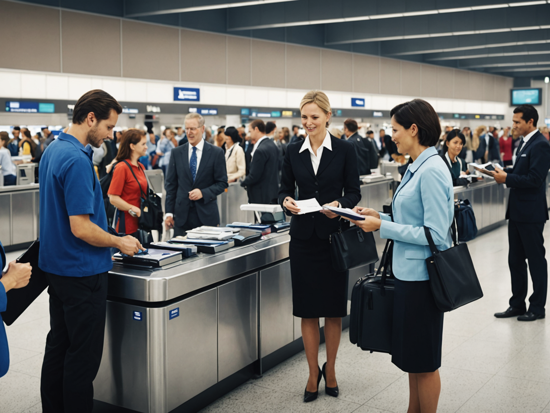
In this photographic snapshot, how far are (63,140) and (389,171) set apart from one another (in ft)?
38.5

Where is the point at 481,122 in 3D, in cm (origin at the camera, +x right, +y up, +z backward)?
(1072, 436, -3087)

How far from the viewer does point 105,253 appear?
108 inches

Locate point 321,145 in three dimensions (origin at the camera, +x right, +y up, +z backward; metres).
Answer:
(0.27, 0.36, -3.50)

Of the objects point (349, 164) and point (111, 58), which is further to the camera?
point (111, 58)

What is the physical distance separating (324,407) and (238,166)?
5830mm

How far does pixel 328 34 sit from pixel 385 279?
17.9m

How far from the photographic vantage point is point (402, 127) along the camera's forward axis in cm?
272

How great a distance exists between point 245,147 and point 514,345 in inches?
368

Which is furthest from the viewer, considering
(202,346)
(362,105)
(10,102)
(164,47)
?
(362,105)

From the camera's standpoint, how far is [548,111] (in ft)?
123

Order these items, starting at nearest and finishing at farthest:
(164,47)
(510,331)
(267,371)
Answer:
(267,371)
(510,331)
(164,47)

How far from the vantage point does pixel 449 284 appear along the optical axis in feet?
8.40

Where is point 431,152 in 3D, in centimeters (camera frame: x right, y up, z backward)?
(71, 24, -267)

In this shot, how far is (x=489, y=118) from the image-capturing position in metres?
31.1

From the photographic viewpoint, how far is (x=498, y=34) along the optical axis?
63.4 ft

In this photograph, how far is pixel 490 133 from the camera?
18.2 meters

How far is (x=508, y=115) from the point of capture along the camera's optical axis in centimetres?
3363

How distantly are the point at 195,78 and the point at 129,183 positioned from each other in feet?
39.5

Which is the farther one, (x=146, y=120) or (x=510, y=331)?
(x=146, y=120)

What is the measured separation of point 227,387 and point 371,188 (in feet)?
24.2

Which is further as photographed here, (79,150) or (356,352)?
(356,352)

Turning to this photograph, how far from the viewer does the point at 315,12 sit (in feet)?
48.6
